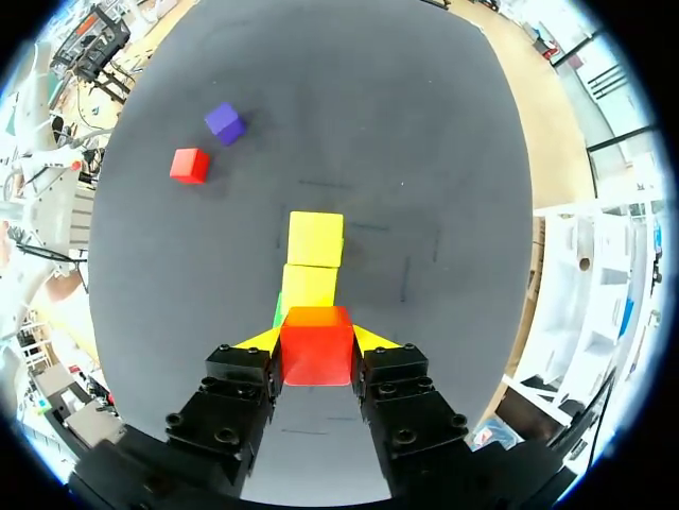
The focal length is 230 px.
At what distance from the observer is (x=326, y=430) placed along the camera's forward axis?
217 mm

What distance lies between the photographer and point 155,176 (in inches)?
8.32

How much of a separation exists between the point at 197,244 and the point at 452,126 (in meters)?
0.332

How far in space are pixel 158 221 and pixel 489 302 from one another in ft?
1.367

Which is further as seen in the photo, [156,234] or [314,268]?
[156,234]

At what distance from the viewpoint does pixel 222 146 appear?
21.4cm

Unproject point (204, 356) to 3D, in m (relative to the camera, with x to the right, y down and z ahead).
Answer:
(-0.141, 0.129, 0.214)

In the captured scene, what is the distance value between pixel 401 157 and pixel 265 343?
219 mm

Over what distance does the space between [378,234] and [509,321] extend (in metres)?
0.237

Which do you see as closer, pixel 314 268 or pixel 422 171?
pixel 314 268

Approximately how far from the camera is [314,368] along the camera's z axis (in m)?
0.085

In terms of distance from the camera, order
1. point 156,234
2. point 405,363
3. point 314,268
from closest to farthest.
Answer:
point 405,363 → point 314,268 → point 156,234

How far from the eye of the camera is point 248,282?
8.45 inches

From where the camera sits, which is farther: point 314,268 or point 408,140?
point 408,140

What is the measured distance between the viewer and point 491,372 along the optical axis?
0.220m

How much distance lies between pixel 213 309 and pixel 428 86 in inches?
14.99

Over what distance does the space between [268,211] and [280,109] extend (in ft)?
0.391

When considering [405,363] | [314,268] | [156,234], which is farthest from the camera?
[156,234]

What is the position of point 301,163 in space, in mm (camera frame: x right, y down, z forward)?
(-23, -85, 216)

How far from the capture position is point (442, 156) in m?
0.219

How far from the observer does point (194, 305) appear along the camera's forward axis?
0.213 m

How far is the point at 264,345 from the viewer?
0.260 feet

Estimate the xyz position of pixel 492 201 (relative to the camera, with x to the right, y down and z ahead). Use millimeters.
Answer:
(212, -57, 220)
